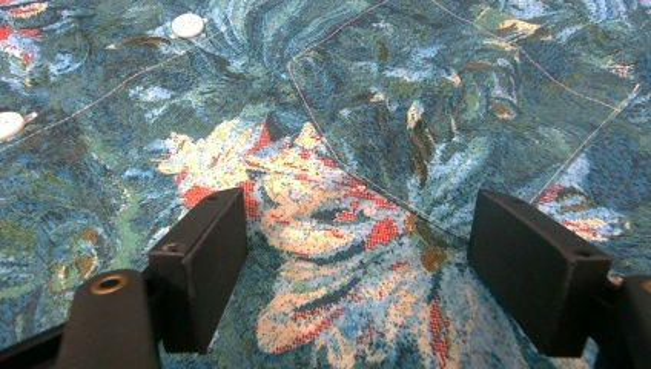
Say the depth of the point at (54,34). I'd estimate 0.143 m.
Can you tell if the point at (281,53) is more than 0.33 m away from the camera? No
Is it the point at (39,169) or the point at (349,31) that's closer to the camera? That's the point at (39,169).
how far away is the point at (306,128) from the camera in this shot That's 0.122 m.
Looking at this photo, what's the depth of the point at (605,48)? Roughly 0.135 m from the viewpoint.
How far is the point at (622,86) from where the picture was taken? Close to 0.127 m.
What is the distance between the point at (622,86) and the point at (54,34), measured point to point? About 0.234 m apart.
